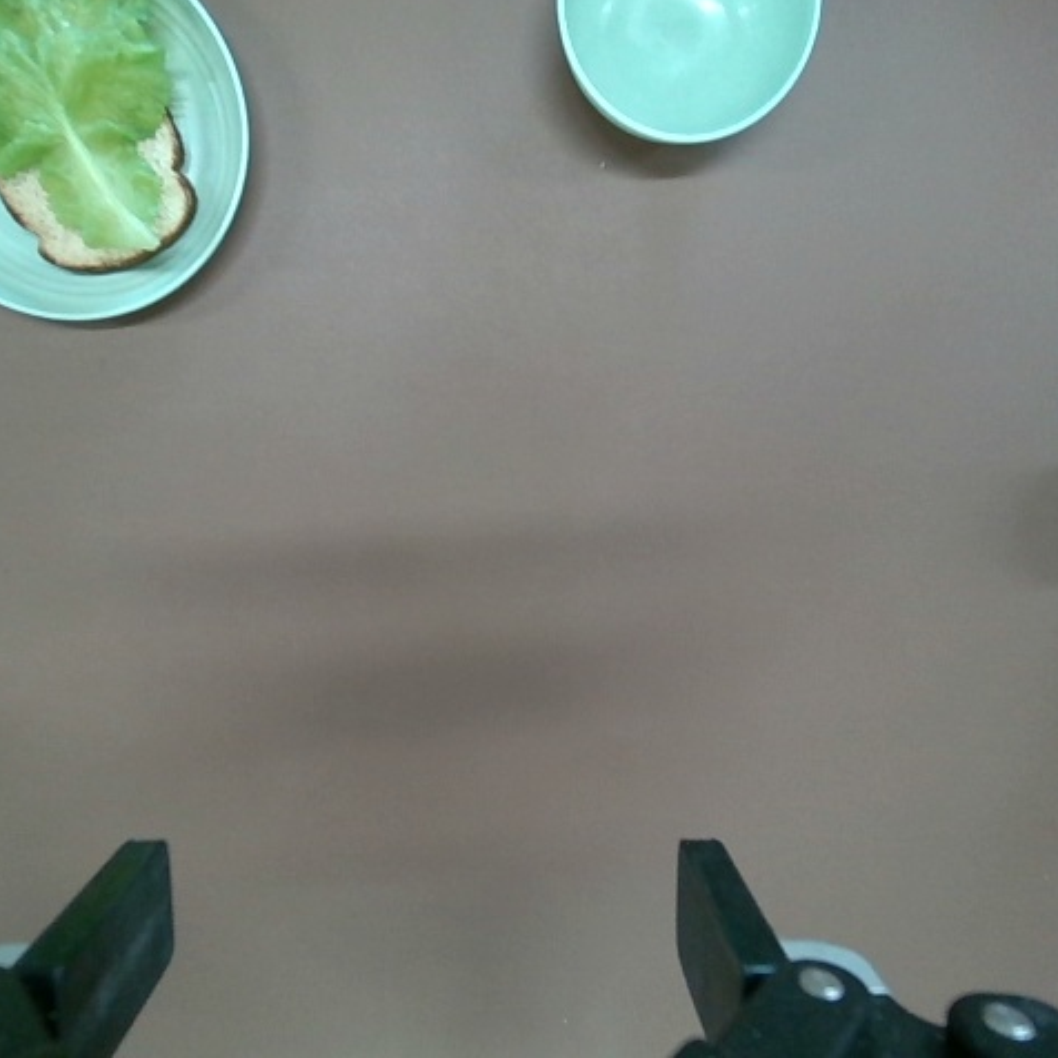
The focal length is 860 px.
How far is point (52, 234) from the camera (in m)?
0.469
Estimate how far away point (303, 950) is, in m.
0.591
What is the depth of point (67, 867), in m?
0.572
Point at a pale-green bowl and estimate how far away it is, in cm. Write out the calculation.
Position in the image: (679, 67)
Edges: (572, 67), (803, 67)
Size in the image = 803 − 572 = 231 px
True size ≈ 12.0 cm
Distance = focal length × true size ÷ size in the image = 860 × 12.0 ÷ 231 = 44.7 cm
